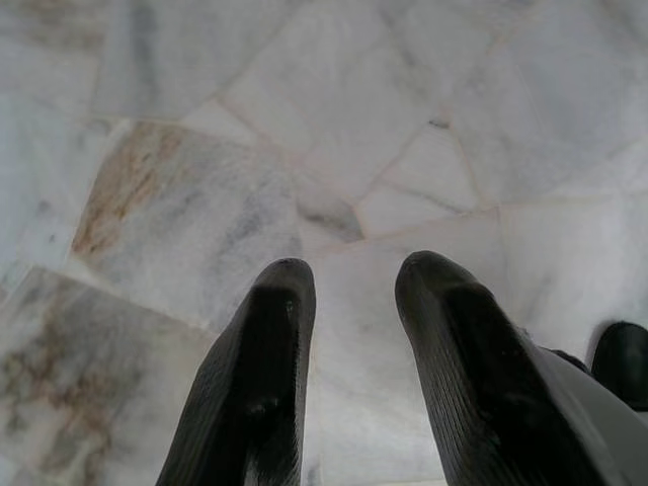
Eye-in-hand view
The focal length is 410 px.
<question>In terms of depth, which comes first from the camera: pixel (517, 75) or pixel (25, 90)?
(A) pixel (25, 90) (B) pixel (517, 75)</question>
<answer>B</answer>
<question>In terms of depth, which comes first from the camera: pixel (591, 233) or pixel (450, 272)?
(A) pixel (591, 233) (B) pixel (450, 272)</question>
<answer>B</answer>
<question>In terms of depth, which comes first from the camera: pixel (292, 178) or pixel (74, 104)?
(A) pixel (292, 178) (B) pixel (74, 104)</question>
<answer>A</answer>
